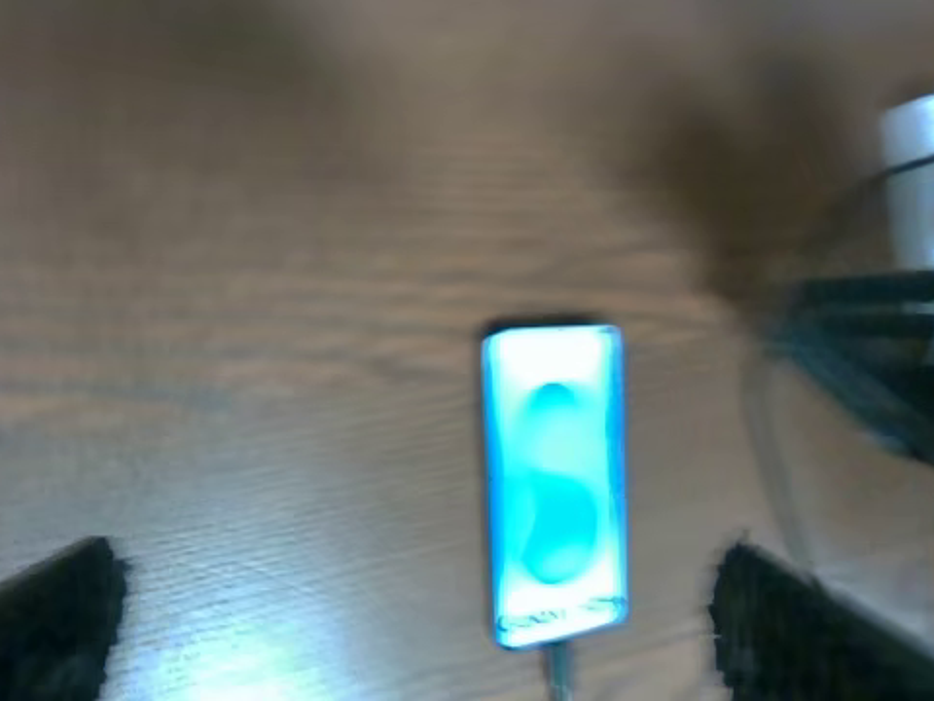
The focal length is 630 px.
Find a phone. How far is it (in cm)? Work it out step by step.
Location: (555, 361)
Endpoints: (551, 321), (560, 640)
Apparent size = √((560 - 551)² + (640 - 321)²) = 319 px
Real size ≈ 16.0 cm
Depth = focal length · real size / apparent size = 630 · 16.0 / 319 = 31.6 cm
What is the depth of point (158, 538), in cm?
25.3
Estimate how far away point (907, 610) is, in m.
0.44
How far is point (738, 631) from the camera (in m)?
0.09
